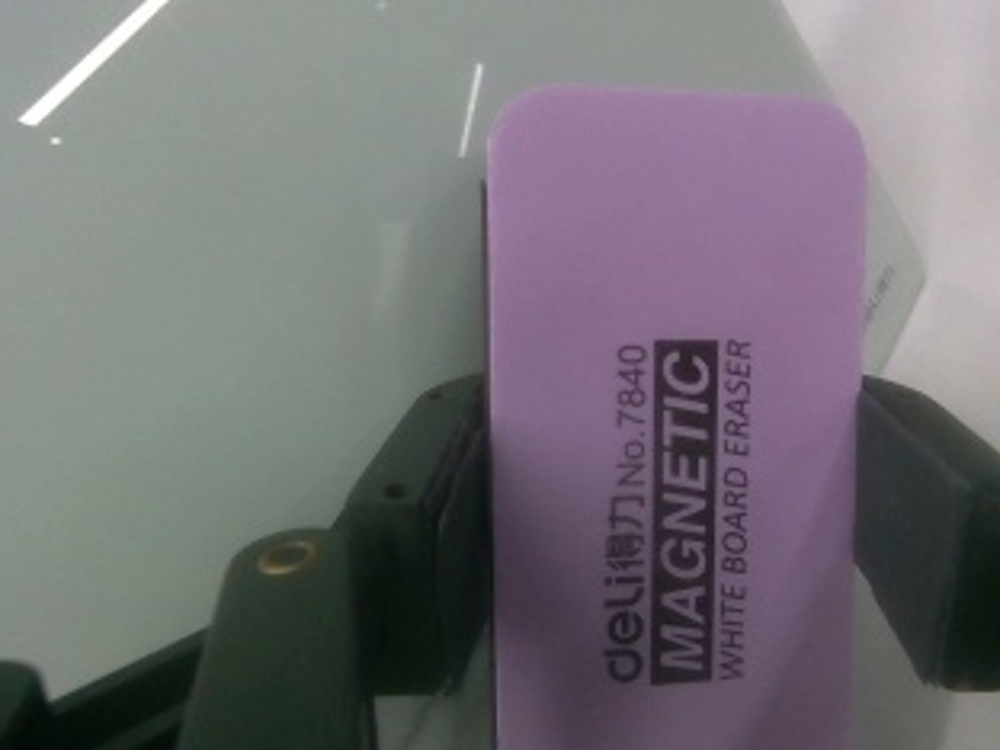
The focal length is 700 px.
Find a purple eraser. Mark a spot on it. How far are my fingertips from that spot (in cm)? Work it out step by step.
Where the fingertips would meet: pixel (658, 431), depth ≈ 11.4 cm
Purple eraser: pixel (677, 200), depth ≈ 8.3 cm
Forward = object depth − fingertip depth = 8.3 − 11.4 = -3.1 cm
Right of the fingertips ≈ 0.0 cm
Down from the fingertips ≈ -3.0 cm
Straight-line distance = √(forward² + right² + down²) = √((-3.1)² + 0.0² + (-3.0)²) = 4.3 cm
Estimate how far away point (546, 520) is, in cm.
8.1
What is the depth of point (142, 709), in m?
0.061
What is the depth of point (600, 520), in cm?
8.2
